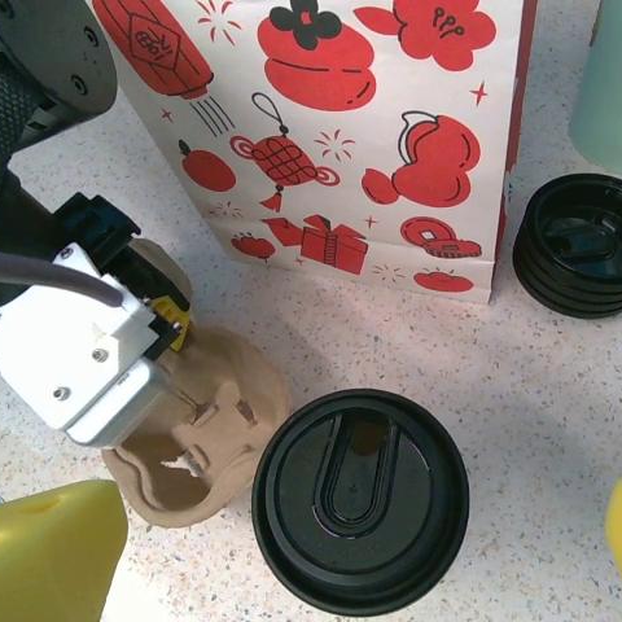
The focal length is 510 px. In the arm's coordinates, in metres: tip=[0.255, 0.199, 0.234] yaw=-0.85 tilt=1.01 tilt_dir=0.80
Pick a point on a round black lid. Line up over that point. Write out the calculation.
Round black lid: at (359, 498)
Going straight down, the gripper lands at: (401, 562)
Offset right in the picture ≈ -0.016 m
Offset up in the picture ≈ 0.023 m
Picture right, in the arm's axes = (cos(yaw), sin(yaw)) = (cos(-0.85), sin(-0.85)) = (0.660, -0.751)
Picture up, in the arm's axes = (-sin(yaw), cos(yaw)) = (0.751, 0.660)
Move = offset right * picture right + offset up * picture up = -0.016 * (0.660, -0.751) + 0.023 * (0.751, 0.660) = (0.007, 0.027) m
Target = tip + move = (0.255, 0.199) + (0.007, 0.027) = (0.262, 0.226) m
Distance to move = sqrt(0.007^2 + 0.027^2) = 0.028 m
Lined up before the move (within 0.02 m)? 0.028 >= 0.02, so no
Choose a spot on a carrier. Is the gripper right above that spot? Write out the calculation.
Carrier: at (219, 415)
Going straight down, the gripper lands at: (401, 562)
Offset right in the picture ≈ -0.113 m
Offset up in the picture ≈ 0.091 m
Picture right, in the arm's axes = (cos(yaw), sin(yaw)) = (cos(-0.85), sin(-0.85)) = (0.660, -0.751)
Picture up, in the arm's axes = (-sin(yaw), cos(yaw)) = (0.751, 0.660)
Move = offset right * picture right + offset up * picture up = -0.113 * (0.660, -0.751) + 0.091 * (0.751, 0.660) = (-0.006, 0.145) m
Target = tip + move = (0.255, 0.199) + (-0.006, 0.145) = (0.249, 0.344) m
Distance to move = sqrt((-0.006)^2 + 0.145^2) = 0.145 m
Lined up (within 0.02 m)? 0.145 >= 0.02, so no
